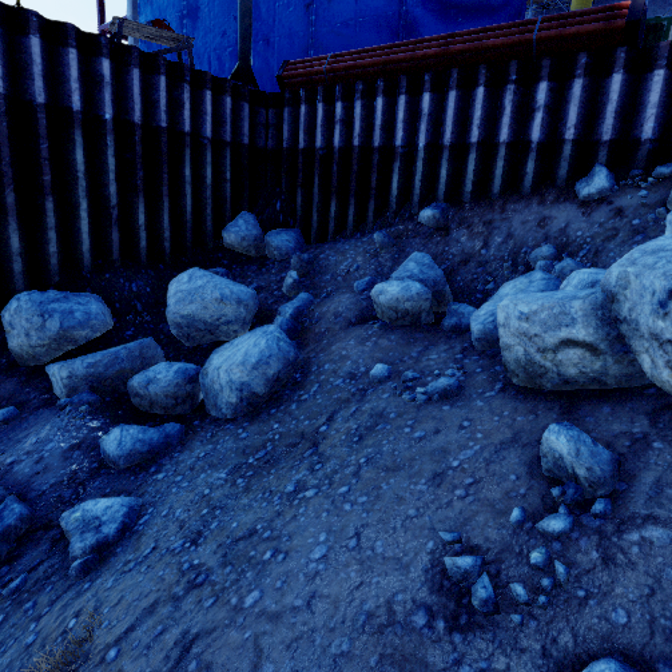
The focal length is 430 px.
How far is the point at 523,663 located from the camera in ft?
5.73

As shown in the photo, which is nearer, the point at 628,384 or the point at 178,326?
the point at 628,384

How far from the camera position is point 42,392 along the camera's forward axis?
6248mm

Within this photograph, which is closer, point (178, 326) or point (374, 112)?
point (178, 326)

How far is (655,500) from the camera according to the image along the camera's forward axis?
6.55 feet

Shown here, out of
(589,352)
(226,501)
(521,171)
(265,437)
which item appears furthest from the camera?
(521,171)

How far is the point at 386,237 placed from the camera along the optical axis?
7.47 meters

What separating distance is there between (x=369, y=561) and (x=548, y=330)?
1.86 meters

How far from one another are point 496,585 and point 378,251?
20.2 ft

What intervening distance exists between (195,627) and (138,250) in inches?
282

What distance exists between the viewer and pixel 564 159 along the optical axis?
20.7 ft

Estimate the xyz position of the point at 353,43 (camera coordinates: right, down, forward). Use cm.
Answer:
(63, -1048, 1453)

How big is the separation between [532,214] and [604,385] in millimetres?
4396

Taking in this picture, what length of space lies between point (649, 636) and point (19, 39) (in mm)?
9121

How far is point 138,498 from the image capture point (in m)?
4.20

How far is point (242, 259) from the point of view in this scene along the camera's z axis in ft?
30.3

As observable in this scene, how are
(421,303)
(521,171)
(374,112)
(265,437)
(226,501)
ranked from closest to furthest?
(226,501) < (265,437) < (421,303) < (521,171) < (374,112)

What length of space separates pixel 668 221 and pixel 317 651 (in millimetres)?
4251

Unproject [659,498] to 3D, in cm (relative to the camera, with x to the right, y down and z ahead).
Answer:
(152, 76, 199)

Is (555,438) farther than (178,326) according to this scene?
No

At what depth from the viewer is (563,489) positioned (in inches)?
87.6

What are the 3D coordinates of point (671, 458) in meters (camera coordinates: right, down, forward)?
(1.72, 0.62, 2.16)

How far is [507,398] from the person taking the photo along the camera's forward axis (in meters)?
3.25
